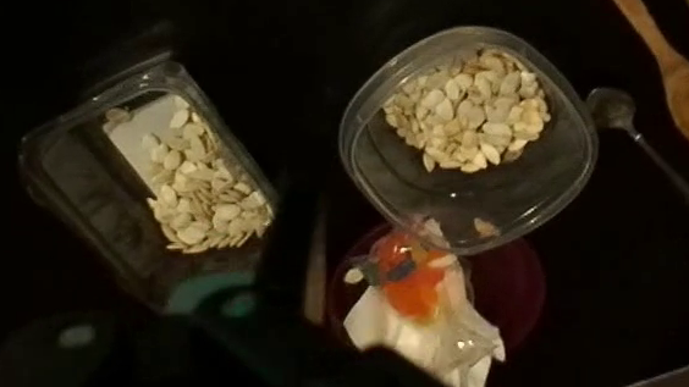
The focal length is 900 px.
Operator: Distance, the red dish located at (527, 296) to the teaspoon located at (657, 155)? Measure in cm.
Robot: 16.6 cm
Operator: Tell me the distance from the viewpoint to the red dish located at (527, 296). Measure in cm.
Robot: 78.3 cm
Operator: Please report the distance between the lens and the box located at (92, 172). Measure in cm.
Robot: 70.9 cm
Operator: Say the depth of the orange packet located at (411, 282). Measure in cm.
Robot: 74.1 cm
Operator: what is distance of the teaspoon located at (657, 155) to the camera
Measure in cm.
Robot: 72.2 cm
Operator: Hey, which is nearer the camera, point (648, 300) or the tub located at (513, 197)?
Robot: the tub located at (513, 197)
